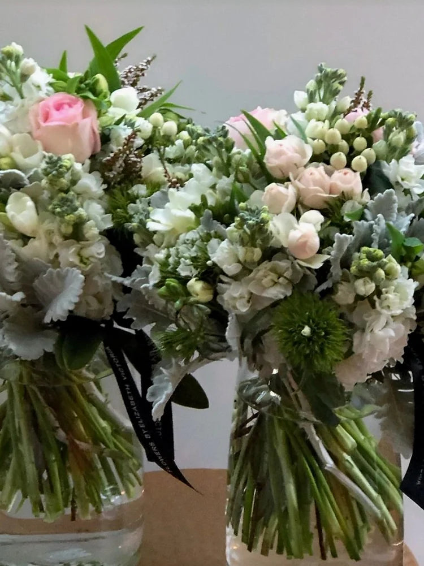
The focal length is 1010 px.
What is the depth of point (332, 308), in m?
0.788
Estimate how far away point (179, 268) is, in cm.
80.1
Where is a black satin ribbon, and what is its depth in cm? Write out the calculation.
Location: (139, 402)
Edge pixels: (116, 328), (189, 487)
Apparent span = sqrt((189 - 116)^2 + (487 - 328)^2) = 175 px
True span ≈ 16.3 cm
Distance from the camera = focal length * true span / apparent span = 1010 * 16.3 / 175 = 94.1 cm
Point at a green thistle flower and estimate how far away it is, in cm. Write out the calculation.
Location: (310, 333)
Edge pixels: (290, 296), (331, 372)
Apparent span = sqrt((331 - 290)^2 + (372 - 296)^2) = 86 px
True span ≈ 6.7 cm
Distance from the camera = focal length * true span / apparent span = 1010 * 6.7 / 86 = 78.7 cm
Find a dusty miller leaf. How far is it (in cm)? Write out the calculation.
Location: (59, 292)
Edge pixels: (45, 322), (70, 267)
Apparent span = sqrt((70 - 45)^2 + (322 - 267)^2) = 60 px
True span ≈ 5.1 cm
Distance from the camera = focal length * true span / apparent span = 1010 * 5.1 / 60 = 85.8 cm
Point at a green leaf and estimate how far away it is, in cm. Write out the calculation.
Location: (104, 61)
Edge pixels: (87, 25), (116, 89)
Apparent span = sqrt((116 - 87)^2 + (89 - 25)^2) = 70 px
True span ≈ 6.7 cm
Distance from the camera = focal length * true span / apparent span = 1010 * 6.7 / 70 = 96.7 cm
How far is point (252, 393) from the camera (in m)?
0.943
